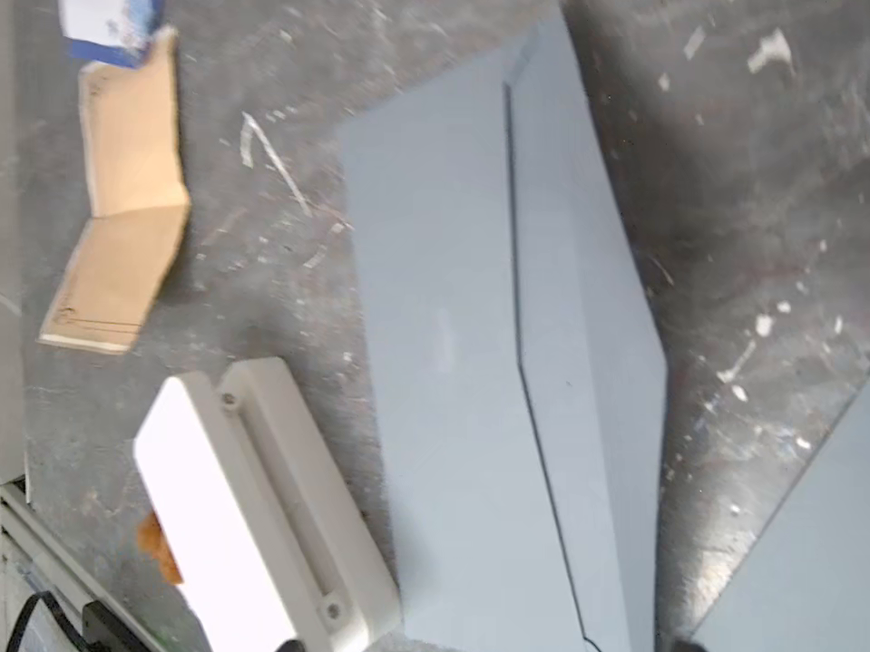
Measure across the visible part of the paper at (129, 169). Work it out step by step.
Actual size: about 16.7 cm
Edge pixels: (101, 351), (148, 55)
Size in the image = sqrt((148 - 101)^2 + (351 - 55)^2) = 300 px
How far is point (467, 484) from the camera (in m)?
0.249
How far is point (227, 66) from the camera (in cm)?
32.5
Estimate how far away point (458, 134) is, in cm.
23.7
